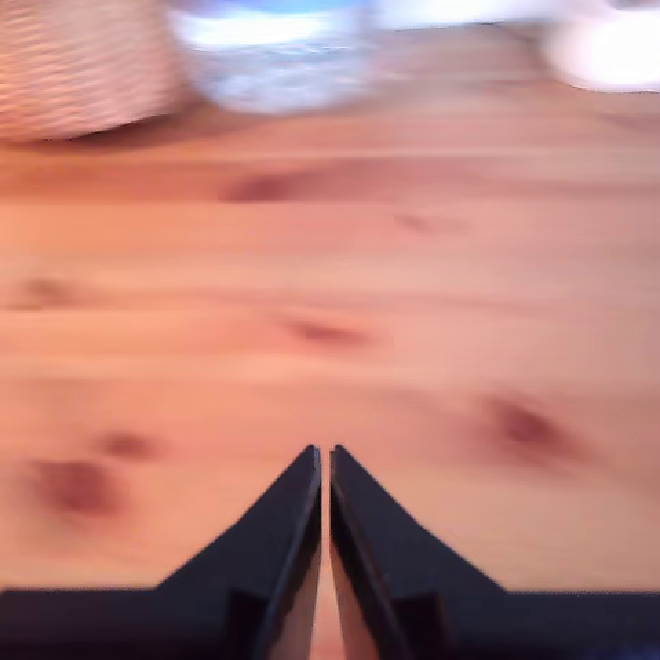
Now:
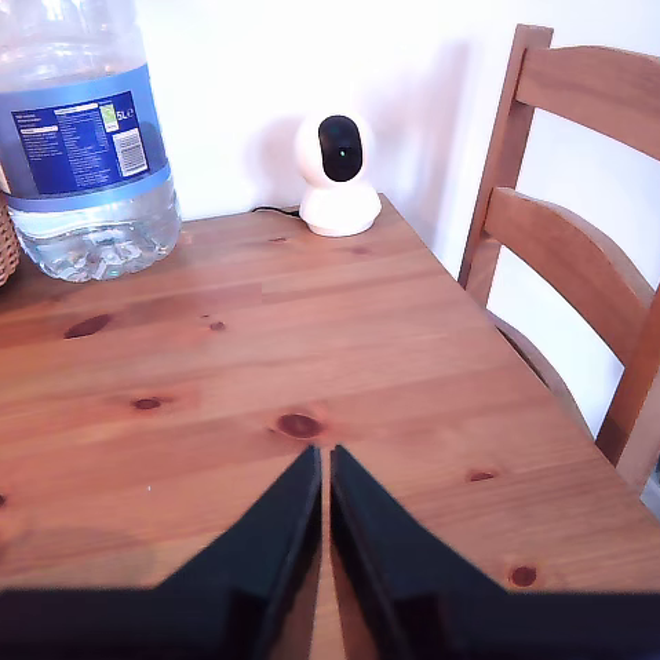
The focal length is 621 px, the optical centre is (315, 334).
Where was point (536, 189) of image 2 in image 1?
out of view
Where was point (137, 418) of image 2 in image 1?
[304, 356]
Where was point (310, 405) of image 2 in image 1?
[542, 395]
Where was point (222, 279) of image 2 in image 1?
[425, 141]
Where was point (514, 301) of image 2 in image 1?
out of view
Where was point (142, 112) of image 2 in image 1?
out of view
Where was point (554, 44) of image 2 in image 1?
out of view
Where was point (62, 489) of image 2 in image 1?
[208, 449]
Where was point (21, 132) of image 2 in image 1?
out of view
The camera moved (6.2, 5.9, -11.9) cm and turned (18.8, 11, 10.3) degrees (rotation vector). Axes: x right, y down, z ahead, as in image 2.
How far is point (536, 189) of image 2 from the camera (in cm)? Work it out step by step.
In image 1: out of view, so can't triangulate
Estimated depth ≈ 72.3 cm
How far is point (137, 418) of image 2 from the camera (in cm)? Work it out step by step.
In image 1: (304, 356)
Lens distortion: small
Corrected for the turn = (304, 356) rotated by (-18.8, -11, -10.3) degrees = (201, 586)
Shift in y = 586 - 418 = 168 px
Pixels from centre = 586 - 334 = 252 px
Depth = (focal length * move down - pixels from centre * move ahead) / shift = (621 * 5.9 - 252 * (-11.9)) / 168 = (3663.9 - (-2998.8)) / 168 = 6662.7 / 168 = 39.7 cm
